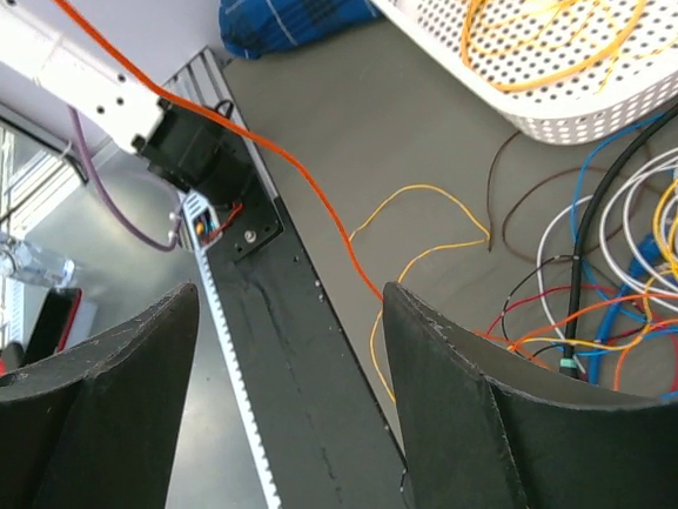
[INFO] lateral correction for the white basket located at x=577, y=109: 187 mm right
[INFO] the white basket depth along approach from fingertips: 174 mm
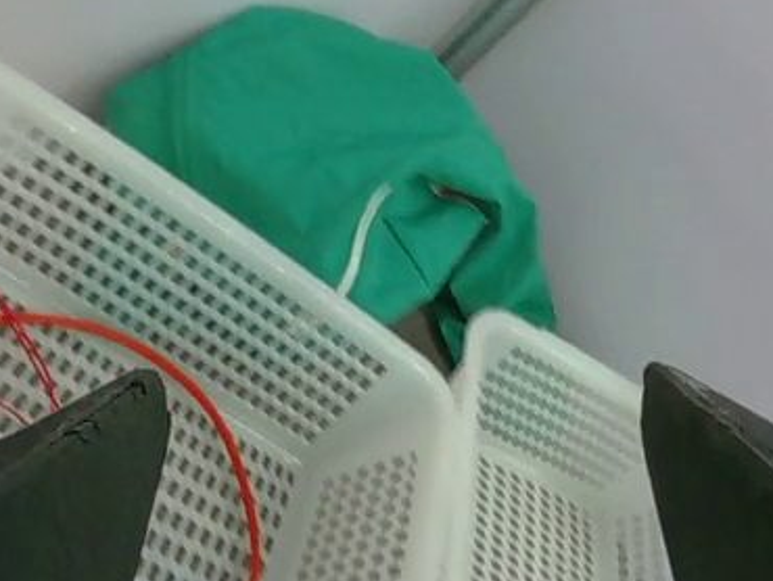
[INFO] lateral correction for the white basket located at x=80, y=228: 177 mm left
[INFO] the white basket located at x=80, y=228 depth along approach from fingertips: 228 mm
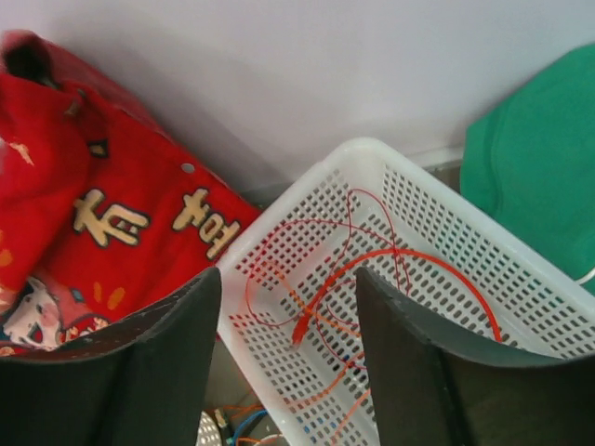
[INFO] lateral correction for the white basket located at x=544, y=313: 231 mm right
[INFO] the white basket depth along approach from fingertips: 70 mm
